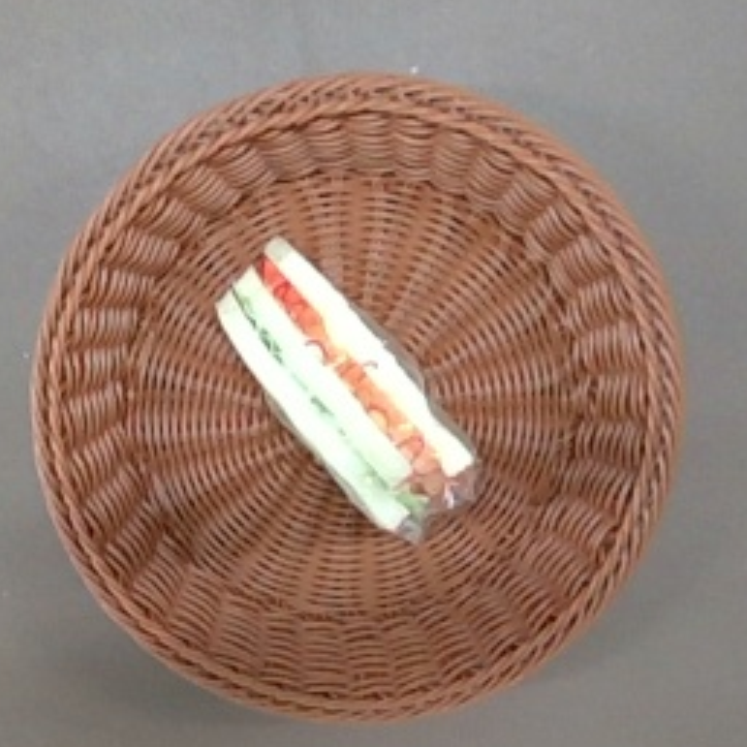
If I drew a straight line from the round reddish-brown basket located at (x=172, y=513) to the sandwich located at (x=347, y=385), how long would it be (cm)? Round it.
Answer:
14 centimetres
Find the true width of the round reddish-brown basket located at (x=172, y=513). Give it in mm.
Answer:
292 millimetres
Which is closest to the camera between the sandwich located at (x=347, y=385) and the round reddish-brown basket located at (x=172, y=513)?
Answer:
the sandwich
